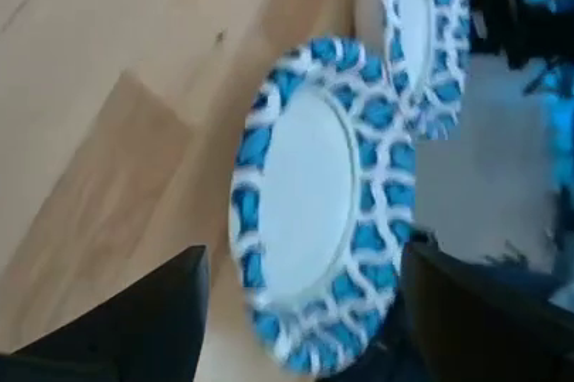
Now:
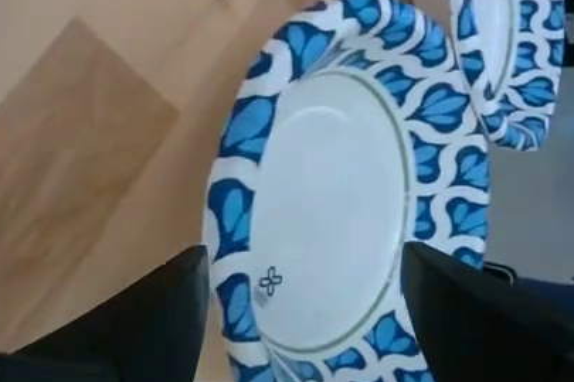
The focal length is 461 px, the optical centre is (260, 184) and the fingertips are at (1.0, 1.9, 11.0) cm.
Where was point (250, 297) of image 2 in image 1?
[260, 262]
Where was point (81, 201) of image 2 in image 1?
[135, 203]
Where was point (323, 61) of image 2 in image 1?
[298, 90]
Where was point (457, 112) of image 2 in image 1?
[389, 114]
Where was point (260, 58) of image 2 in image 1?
[258, 98]
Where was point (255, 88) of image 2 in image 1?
[257, 120]
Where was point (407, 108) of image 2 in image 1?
[353, 111]
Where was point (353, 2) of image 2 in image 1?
[317, 47]
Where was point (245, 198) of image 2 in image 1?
[255, 196]
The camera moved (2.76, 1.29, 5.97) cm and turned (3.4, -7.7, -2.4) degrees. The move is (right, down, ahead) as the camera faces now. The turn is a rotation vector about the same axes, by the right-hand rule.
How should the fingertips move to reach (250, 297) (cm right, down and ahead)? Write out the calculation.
In image 1: (260, 262)
Lens distortion: small
Without the rotation = (260, 262) rotated by (-3.4, 7.7, 2.4) degrees = (319, 293)
Shift in x = 319 - 250 = 69 px
Pixels from centre = 319 - 260 = 59 px
Depth = (focal length * move right - pixels from centre * move ahead) / shift = (461 * 2.76 - 59 * 5.97) / 69 = (1272.36 - 352.23) / 69 = 920.13 / 69 = 13.3 cm
Right of the camera = (x - centre x) * depth / focal length = (250 - 260) * 13.3 / 461 = -0.3 cm
Down from the camera = (y - centre y) * depth / focal length = (297 - 184) * 13.3 / 461 = 3.3 cm
From the fingertips = (right, down, depth) - fingertips = (-0.3, 3.3, 13.3) - (1.0, 1.9, 11.0) = (-1.3, 1.4, 2.3) cm
Between the fingers? no
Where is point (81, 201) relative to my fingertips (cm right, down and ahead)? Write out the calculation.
In image 1: (135, 203)
Lens distortion: small
Without the rotation = (135, 203) rotated by (-3.4, 7.7, 2.4) degrees = (198, 226)
Shift in x = 198 - 81 = 117 px
Pixels from centre = 198 - 260 = -62 px
Depth = (focal length * move right - pixels from centre * move ahead) / shift = (461 * 2.76 - (-62) * 5.97) / 117 = (1272.36 - (-370.14)) / 117 = 1642.5 / 117 = 14.0 cm
Right of the camera = (x - centre x) * depth / focal length = (81 - 260) * 14.0 / 461 = -5.4 cm
Down from the camera = (y - centre y) * depth / focal length = (201 - 184) * 14.0 / 461 = 0.5 cm
From the fingertips = (right, down, depth) - fingertips = (-5.4, 0.5, 14.0) - (1.0, 1.9, 11.0) = (-6.4, -1.4, 3.0) cm
Between the fingers? no
